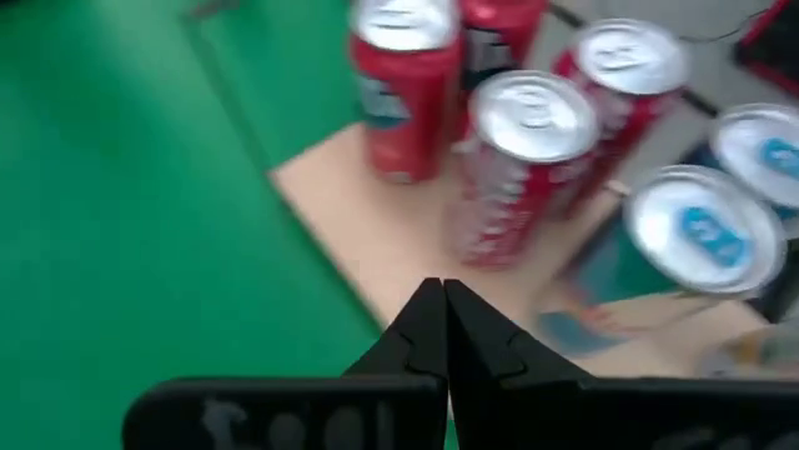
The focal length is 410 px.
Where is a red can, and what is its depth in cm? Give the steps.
Position in the image: (524, 163)
Opposite edges: (461, 159), (578, 183)
Apparent span = √((578 − 461)² + (183 − 159)²) = 119 px
Actual span ≈ 5.4 cm
Depth = focal length × actual span ÷ apparent span = 410 × 5.4 ÷ 119 = 18.6 cm
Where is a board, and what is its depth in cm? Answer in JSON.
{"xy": [362, 214], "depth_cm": 29.3}
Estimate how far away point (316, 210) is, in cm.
29.7
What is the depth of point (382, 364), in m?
0.062
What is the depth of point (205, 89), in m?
0.415
